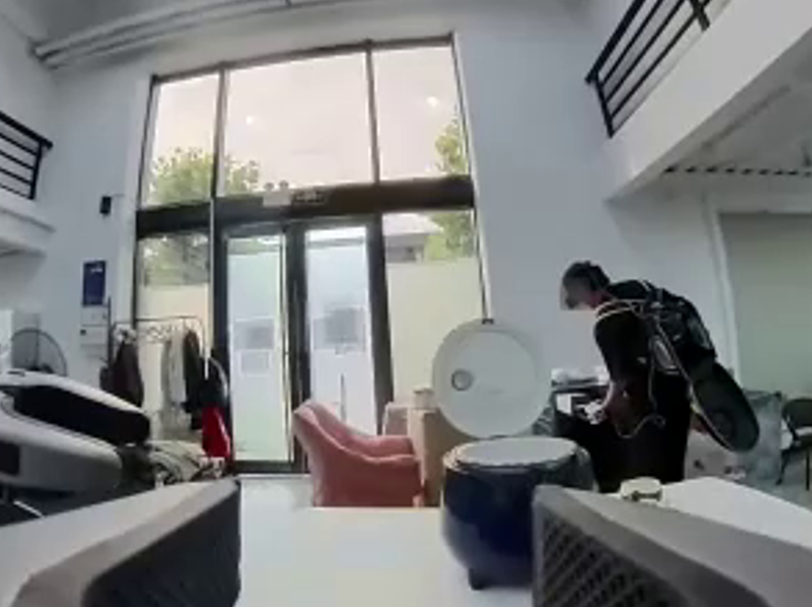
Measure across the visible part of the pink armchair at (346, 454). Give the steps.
True size ≈ 56.6 cm
Endpoints: (306, 454), (414, 454)
Size in pixels = 414 − 306 = 108 px
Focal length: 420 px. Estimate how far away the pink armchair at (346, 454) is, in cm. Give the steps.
Depth = focal length × true size / size in pixels = 420 × 56.6 / 108 = 220.1 cm
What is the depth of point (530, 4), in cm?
388.5
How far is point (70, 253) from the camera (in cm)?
381.5
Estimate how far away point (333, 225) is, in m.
3.968
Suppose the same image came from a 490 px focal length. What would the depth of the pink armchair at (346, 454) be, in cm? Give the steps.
Depth = focal length × true size / size in pixels = 490 × 56.6 / 108 = 256.8 cm
